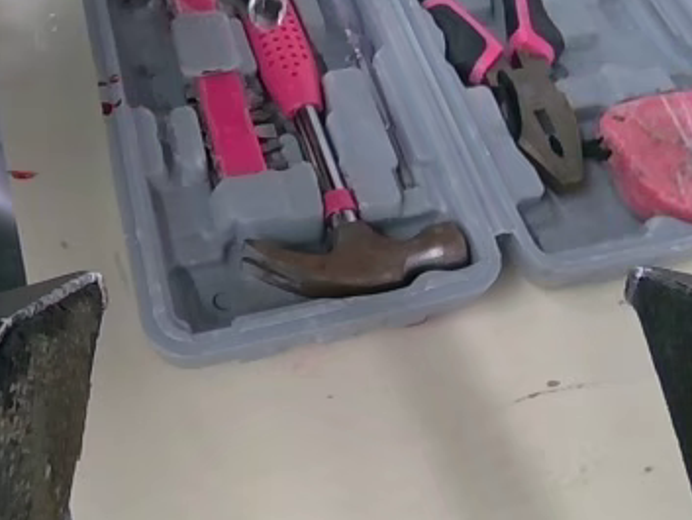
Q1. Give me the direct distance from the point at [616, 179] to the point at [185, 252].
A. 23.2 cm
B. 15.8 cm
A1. B

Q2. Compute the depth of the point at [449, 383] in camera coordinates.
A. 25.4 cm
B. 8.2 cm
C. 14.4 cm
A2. A

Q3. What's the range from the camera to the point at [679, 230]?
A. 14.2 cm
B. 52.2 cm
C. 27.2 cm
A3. C

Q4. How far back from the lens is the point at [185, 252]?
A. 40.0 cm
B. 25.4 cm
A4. B

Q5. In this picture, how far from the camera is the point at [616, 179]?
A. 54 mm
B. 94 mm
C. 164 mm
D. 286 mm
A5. D

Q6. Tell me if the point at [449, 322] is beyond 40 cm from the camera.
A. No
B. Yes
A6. A

